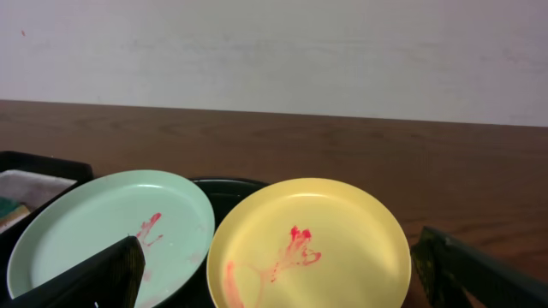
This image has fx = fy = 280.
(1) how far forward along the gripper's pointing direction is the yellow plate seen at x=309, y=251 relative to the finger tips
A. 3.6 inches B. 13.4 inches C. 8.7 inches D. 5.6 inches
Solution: D. 5.6 inches
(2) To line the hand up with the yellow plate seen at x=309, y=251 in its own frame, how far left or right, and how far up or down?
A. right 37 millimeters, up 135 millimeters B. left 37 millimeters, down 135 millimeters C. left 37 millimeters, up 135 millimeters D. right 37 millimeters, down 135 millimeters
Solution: D. right 37 millimeters, down 135 millimeters
